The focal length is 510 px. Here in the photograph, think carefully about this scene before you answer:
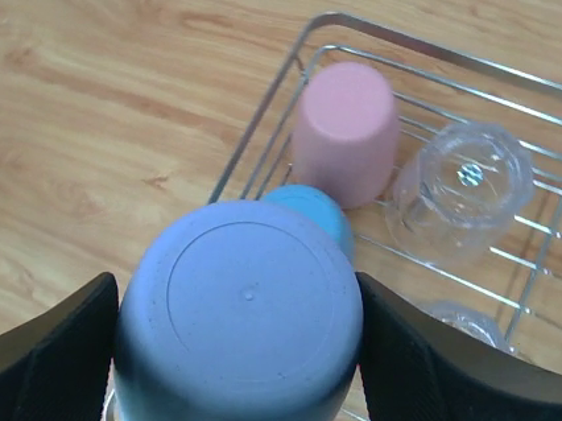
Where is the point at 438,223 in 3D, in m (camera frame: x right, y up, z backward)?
(0.095, -0.008, -0.317)

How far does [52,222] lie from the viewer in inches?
17.18

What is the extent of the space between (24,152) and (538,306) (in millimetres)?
452

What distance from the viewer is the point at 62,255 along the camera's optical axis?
1.406 feet

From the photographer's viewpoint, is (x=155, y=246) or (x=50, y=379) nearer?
(x=50, y=379)

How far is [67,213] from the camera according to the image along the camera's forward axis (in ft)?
1.435

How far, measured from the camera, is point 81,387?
10.1 cm

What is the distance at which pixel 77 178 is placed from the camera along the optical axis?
445 millimetres

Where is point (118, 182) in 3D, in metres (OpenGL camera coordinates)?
(-0.144, 0.024, -0.442)

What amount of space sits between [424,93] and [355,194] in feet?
0.467

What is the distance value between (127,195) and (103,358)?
1.107 ft

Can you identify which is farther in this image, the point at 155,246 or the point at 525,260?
the point at 525,260

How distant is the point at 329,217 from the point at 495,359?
20.2 centimetres

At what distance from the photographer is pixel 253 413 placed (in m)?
0.109

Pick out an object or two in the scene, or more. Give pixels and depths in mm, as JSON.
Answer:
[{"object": "lavender cup", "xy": [239, 342], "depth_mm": 113}]

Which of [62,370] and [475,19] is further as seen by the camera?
[475,19]

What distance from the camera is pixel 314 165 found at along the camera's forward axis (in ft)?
1.079

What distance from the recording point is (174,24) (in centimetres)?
47.6
